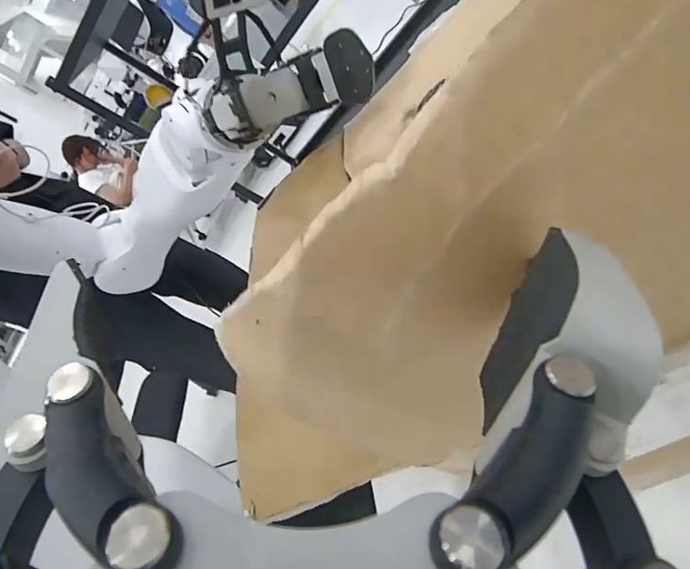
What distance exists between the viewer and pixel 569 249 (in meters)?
0.085

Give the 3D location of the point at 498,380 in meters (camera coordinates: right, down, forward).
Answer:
(0.029, 0.019, 0.090)

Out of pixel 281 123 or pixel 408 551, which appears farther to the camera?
pixel 281 123

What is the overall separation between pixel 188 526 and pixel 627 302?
76 millimetres

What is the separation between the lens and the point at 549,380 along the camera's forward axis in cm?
7.2

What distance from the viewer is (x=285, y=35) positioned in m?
0.806

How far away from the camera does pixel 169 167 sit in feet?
1.652

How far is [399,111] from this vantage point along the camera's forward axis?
337 millimetres

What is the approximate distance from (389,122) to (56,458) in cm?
31.7

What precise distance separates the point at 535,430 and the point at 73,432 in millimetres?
69

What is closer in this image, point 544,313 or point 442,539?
point 442,539

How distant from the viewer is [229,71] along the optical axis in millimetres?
344

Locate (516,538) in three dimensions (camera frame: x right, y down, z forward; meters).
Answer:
(0.023, 0.034, 0.065)

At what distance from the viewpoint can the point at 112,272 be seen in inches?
24.22

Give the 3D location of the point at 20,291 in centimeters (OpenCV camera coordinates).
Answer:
(-62.6, 2.4, 85.7)

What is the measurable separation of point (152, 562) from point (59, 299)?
0.207 ft

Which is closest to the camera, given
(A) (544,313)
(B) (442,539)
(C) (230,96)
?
(B) (442,539)

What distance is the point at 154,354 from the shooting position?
102.2 centimetres

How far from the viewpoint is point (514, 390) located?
82 mm

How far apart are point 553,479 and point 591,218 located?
0.087m

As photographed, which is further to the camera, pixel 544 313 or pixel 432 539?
pixel 544 313

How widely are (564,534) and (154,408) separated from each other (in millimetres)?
968

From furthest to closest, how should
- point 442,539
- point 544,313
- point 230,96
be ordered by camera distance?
point 230,96
point 544,313
point 442,539
